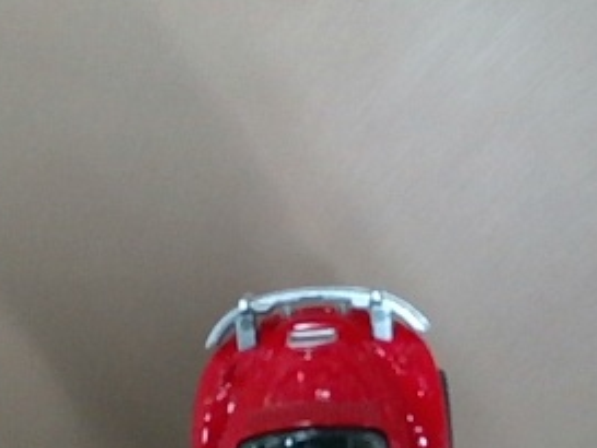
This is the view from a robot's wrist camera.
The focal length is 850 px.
distance camera the point at (331, 368)
Answer:
The camera is 146 millimetres from the point at (331, 368).
How far back from the lens is the point at (73, 274)?
Answer:
Its depth is about 202 millimetres.
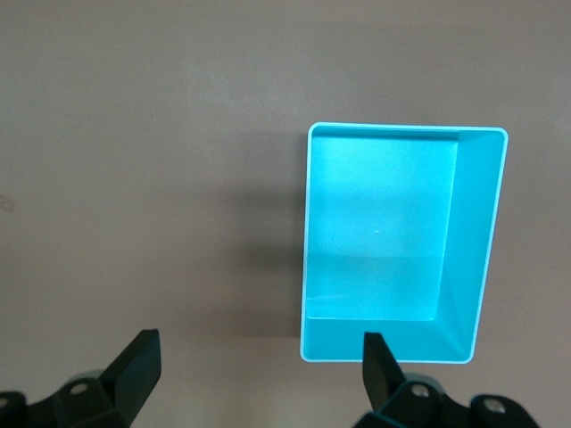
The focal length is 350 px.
distance camera the point at (278, 401)
Answer:
The camera is 599 millimetres from the point at (278, 401).
How far back from the lens is the point at (342, 17)?
Answer:
Its depth is about 467 millimetres.
